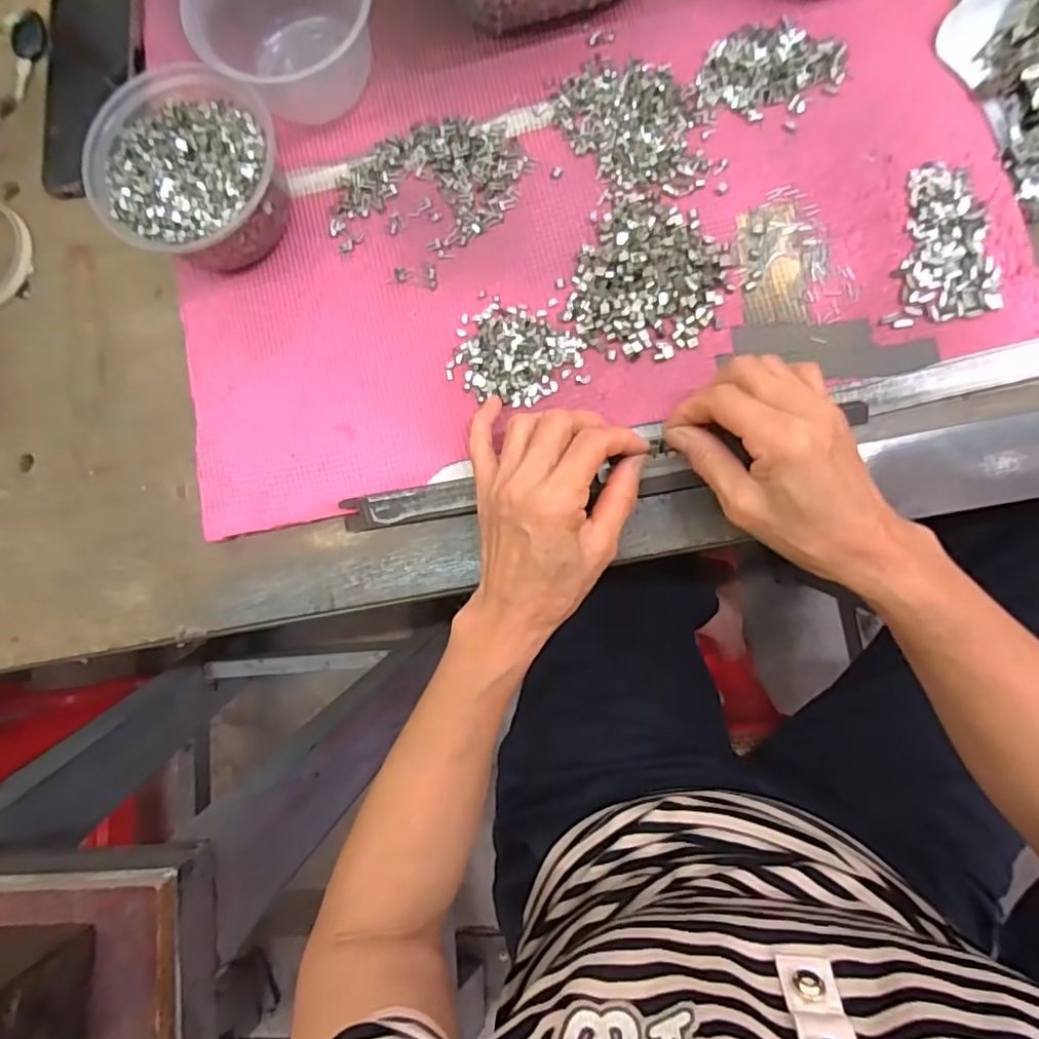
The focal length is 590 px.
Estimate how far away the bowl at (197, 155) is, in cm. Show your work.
Opposite edges: (202, 65), (204, 270)
Real size ≈ 13.0 cm
Size in the image = √((204 - 202)² + (270 - 65)²) = 205 px
Depth = focal length · real size / size in the image = 590 · 13.0 / 205 = 37.4 cm
